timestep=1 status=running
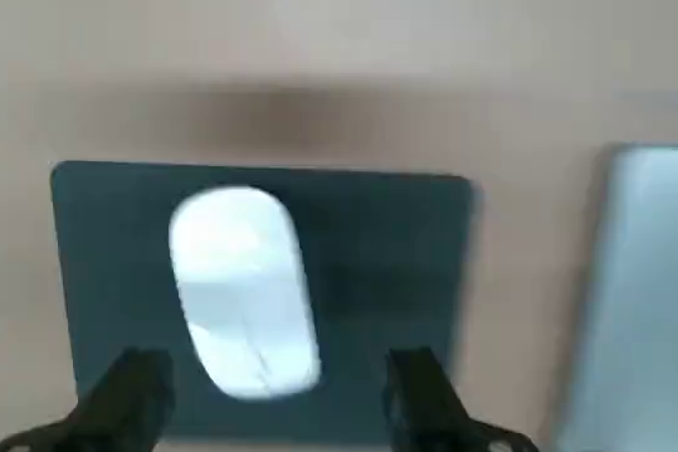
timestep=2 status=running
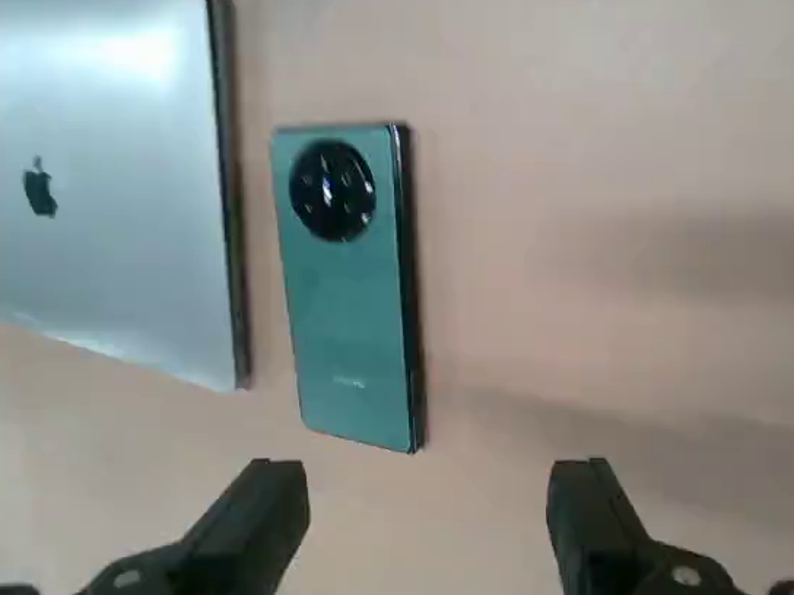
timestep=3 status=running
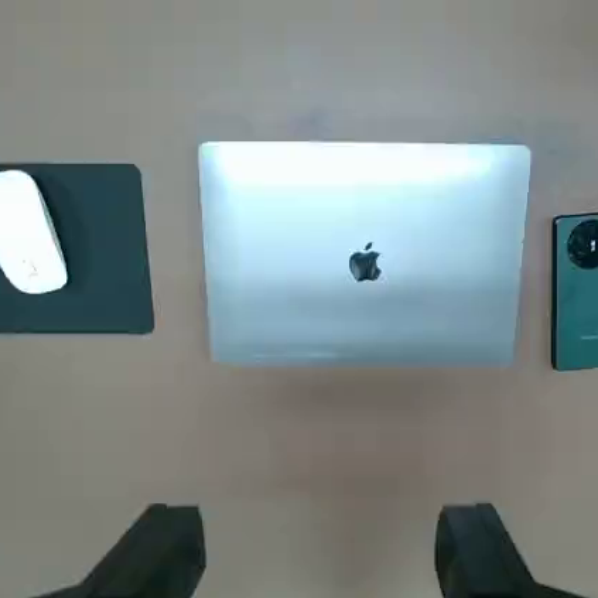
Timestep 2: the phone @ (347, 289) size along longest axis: 15.1 cm
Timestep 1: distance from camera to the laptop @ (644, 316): 24.1 cm
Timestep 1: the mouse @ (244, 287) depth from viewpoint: 22.3 cm
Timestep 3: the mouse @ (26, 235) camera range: 50.1 cm
